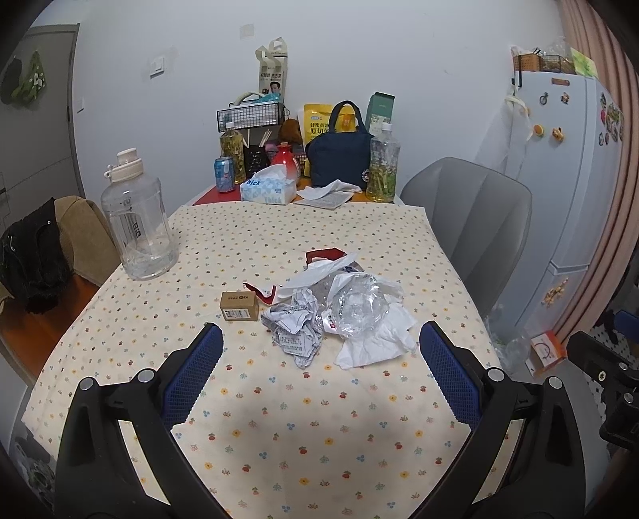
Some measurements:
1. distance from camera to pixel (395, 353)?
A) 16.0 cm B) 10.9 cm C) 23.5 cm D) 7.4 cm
C) 23.5 cm
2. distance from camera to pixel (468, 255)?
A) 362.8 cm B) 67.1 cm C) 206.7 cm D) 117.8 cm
B) 67.1 cm
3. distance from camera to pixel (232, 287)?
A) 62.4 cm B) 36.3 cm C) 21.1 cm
B) 36.3 cm
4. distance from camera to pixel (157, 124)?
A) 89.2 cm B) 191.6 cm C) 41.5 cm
A) 89.2 cm
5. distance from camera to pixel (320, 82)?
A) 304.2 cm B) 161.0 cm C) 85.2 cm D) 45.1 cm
C) 85.2 cm
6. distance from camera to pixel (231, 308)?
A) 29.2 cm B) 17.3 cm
A) 29.2 cm
